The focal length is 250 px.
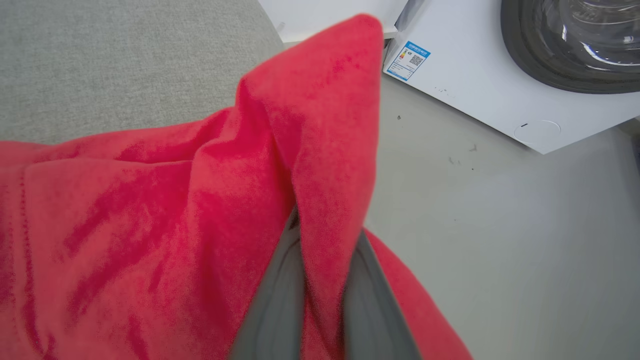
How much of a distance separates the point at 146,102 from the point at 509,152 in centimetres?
83.8

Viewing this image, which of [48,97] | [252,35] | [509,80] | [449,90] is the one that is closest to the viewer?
[48,97]

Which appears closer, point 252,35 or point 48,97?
point 48,97

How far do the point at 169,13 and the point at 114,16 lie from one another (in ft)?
0.12

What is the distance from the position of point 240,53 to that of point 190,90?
5.8 centimetres

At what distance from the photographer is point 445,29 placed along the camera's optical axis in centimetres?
60.8

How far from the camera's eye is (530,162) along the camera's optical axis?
67.9 cm

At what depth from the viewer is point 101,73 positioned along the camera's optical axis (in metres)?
0.15

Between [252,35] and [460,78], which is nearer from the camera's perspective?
[252,35]

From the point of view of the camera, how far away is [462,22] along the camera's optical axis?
1.930 feet

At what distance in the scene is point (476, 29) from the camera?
581mm

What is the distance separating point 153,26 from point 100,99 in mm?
75

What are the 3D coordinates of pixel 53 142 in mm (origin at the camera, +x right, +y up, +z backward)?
(-142, 19, -124)

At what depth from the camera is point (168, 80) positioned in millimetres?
162

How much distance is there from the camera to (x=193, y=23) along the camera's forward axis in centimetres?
19.2

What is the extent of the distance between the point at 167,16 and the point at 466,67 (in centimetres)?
68.8

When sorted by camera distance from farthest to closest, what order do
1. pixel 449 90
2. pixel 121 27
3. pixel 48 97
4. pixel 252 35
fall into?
pixel 449 90, pixel 252 35, pixel 121 27, pixel 48 97

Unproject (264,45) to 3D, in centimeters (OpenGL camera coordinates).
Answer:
(-4.8, 11.8, -21.6)

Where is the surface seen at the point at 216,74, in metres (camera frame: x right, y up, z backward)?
(-0.075, 0.076, -0.178)

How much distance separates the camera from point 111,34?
16.2cm

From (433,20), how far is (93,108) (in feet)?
2.35

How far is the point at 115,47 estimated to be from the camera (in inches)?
6.25
